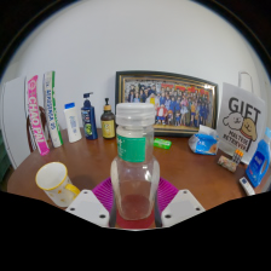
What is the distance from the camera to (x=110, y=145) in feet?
1.53

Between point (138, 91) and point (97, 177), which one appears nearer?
point (97, 177)

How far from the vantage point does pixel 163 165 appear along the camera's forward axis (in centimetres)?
35.3

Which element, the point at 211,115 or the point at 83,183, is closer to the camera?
the point at 83,183

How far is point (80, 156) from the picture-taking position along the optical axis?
14.93 inches

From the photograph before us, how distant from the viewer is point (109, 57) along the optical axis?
1.584 feet

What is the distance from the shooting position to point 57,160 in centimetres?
33.8

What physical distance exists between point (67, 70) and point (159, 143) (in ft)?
2.50

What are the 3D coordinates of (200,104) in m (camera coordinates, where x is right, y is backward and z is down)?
(0.361, -0.498, -0.170)

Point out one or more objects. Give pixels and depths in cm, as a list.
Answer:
- table [194,163]: 34.7 cm

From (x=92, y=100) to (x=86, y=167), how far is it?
432mm

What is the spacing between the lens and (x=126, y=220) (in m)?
0.17

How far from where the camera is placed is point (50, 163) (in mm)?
200

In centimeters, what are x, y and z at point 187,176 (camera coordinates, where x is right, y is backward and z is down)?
(16.9, -29.5, 13.3)

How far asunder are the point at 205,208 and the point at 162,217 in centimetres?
23.3

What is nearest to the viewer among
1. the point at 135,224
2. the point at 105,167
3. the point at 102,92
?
the point at 135,224

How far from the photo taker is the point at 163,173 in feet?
1.03

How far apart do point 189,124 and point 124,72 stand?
1.461 feet
